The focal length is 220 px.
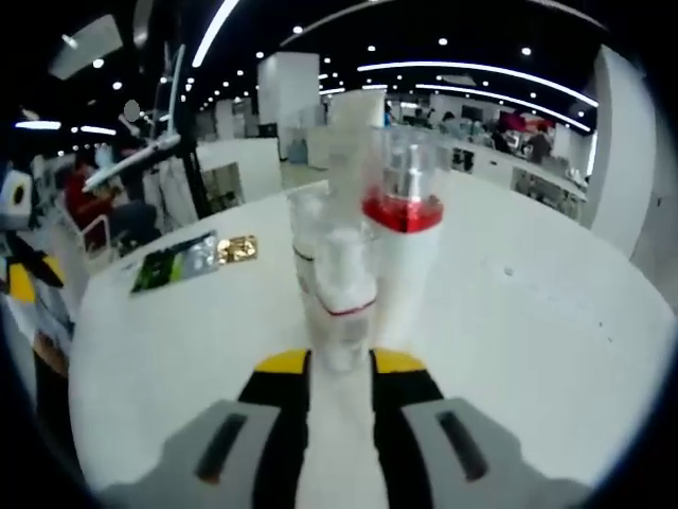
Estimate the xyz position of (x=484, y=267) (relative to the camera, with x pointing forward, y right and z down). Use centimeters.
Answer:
(26.4, 20.3, 2.2)

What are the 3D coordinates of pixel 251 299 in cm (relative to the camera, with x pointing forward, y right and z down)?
(22.6, -9.7, 5.2)

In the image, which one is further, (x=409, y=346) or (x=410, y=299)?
(x=409, y=346)

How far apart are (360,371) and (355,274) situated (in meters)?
0.102

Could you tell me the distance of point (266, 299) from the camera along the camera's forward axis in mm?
227

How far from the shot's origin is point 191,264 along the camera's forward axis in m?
0.273

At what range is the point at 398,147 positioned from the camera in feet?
0.309

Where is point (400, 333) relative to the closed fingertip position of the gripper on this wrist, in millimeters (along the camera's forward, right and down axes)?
(29, 35, 7)

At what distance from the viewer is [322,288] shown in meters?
0.114

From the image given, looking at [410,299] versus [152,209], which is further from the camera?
[152,209]

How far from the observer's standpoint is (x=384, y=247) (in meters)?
0.106

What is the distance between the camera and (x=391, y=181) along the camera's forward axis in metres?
0.102

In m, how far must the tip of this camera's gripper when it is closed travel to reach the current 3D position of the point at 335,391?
0.057

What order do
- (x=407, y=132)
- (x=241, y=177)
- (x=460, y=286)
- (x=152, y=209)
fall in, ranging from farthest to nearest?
(x=241, y=177), (x=152, y=209), (x=460, y=286), (x=407, y=132)

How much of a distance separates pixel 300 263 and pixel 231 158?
1.867 metres

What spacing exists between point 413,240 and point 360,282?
3.3cm

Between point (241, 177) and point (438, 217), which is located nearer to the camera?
point (438, 217)

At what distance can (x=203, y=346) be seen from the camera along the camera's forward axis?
0.560ft

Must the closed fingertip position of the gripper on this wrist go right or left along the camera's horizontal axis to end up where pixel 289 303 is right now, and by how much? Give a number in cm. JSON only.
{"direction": "left", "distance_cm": 6.4}

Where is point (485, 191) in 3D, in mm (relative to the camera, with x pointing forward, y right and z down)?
(566, 453, -189)

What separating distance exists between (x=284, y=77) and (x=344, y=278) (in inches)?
183.63

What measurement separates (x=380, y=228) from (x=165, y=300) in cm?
27.6

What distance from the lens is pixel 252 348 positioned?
176 millimetres

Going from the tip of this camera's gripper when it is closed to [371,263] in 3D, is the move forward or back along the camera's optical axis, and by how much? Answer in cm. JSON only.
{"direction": "back", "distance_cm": 2.1}

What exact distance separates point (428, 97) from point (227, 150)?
4.992 m

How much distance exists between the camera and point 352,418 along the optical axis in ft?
0.416

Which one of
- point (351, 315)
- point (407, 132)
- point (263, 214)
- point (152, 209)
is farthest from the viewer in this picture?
point (152, 209)
